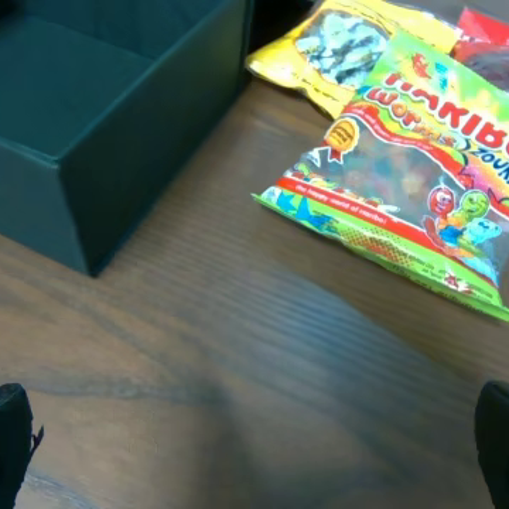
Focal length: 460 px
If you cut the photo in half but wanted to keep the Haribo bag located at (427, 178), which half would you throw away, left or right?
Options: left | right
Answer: left
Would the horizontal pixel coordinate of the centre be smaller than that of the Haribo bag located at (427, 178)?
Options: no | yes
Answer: yes
